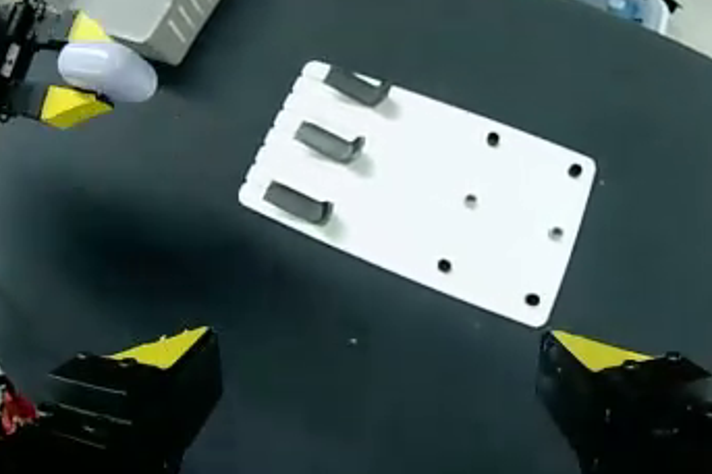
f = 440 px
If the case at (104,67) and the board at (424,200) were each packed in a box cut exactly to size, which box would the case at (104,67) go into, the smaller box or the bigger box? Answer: The smaller box.
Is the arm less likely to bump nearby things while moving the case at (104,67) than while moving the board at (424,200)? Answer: Yes.
